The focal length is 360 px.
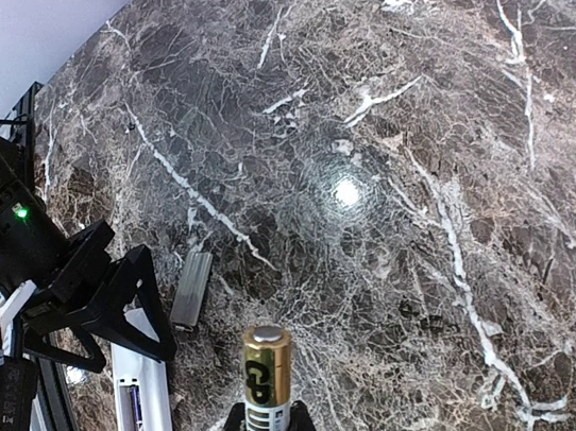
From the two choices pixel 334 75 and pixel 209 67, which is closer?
pixel 334 75

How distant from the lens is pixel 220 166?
292mm

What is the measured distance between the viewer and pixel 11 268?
166 mm

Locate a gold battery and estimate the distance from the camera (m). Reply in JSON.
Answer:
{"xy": [266, 385], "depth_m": 0.072}

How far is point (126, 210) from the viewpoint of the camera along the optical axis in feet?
1.04

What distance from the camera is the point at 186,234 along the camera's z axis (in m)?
0.28

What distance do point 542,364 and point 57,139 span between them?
566mm

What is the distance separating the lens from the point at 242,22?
352 mm

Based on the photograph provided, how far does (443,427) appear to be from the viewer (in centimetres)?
17.1

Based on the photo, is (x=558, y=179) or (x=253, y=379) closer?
(x=253, y=379)

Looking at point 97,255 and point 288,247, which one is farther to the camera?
point 288,247

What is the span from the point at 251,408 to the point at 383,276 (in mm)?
157

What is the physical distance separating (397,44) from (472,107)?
0.09 meters

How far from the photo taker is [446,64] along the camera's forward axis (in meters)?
0.25

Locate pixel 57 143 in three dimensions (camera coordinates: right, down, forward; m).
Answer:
(-0.310, -0.101, 0.419)

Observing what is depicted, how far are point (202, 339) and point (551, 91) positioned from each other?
0.31 m

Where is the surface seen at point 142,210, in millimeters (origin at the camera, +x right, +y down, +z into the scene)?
(-130, -5, 309)

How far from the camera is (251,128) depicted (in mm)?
294
